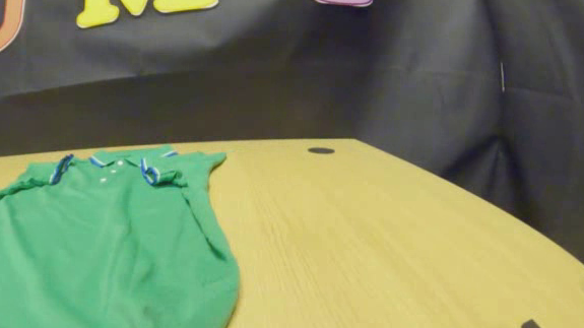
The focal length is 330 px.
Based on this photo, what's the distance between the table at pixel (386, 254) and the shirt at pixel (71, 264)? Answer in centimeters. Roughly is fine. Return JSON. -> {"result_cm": 28}
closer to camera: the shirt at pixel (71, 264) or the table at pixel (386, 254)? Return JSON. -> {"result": "shirt"}
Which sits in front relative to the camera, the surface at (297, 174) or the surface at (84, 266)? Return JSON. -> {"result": "surface at (84, 266)"}
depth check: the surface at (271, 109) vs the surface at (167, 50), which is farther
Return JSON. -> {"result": "surface at (271, 109)"}
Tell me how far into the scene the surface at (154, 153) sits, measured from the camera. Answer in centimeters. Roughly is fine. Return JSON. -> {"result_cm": 58}
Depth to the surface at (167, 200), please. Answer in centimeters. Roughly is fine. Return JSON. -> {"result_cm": 36}
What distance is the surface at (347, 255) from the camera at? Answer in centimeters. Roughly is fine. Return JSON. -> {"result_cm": 27}
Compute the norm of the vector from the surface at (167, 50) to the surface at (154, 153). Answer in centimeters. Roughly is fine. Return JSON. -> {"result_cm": 28}
